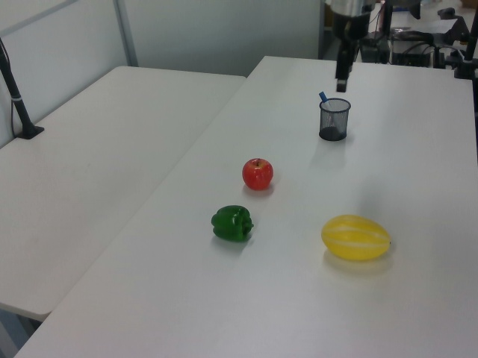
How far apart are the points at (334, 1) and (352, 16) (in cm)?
4.7
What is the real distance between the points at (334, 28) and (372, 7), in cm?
8.3
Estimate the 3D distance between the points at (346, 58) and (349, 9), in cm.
9.5
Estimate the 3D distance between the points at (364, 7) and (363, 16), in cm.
3.5
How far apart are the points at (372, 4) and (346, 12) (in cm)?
5.2
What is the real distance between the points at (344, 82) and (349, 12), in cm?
15.3
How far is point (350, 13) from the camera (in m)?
0.886
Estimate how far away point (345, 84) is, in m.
0.988
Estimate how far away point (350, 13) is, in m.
0.885
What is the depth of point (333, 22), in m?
0.934
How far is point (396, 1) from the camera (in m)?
0.775
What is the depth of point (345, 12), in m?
0.888
